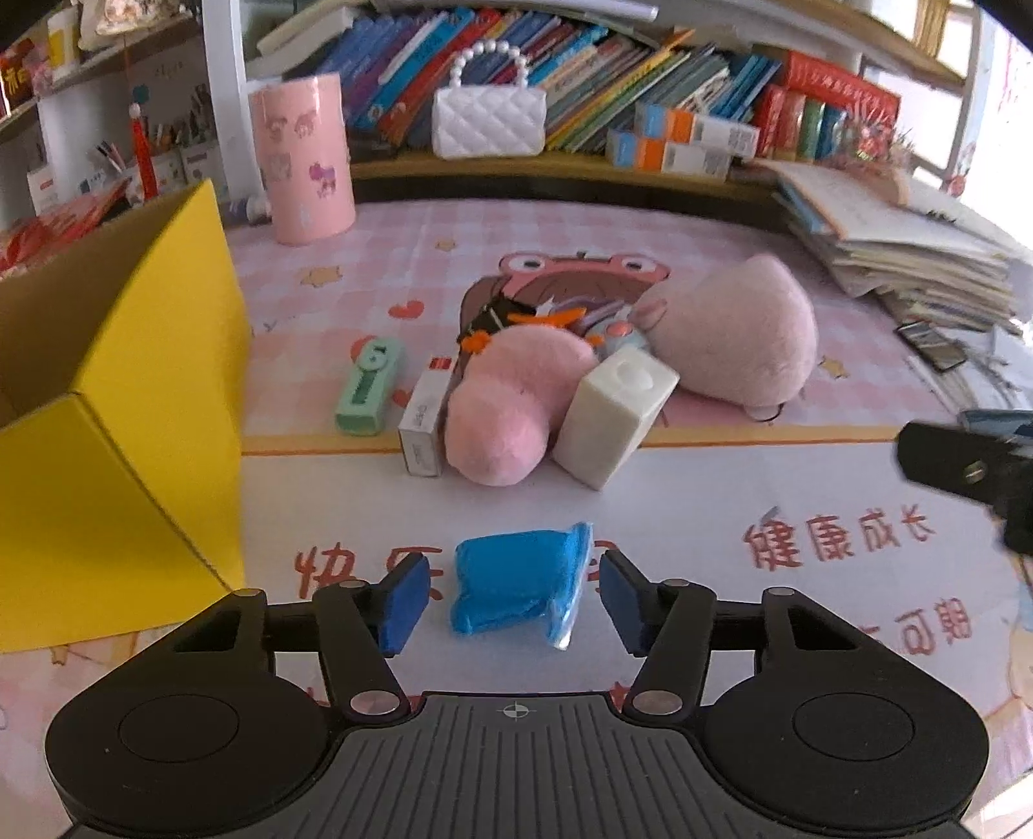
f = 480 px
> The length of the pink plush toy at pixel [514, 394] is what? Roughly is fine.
0.08 metres
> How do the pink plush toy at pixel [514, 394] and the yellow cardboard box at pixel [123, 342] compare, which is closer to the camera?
The yellow cardboard box
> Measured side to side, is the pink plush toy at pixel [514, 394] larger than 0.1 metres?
No
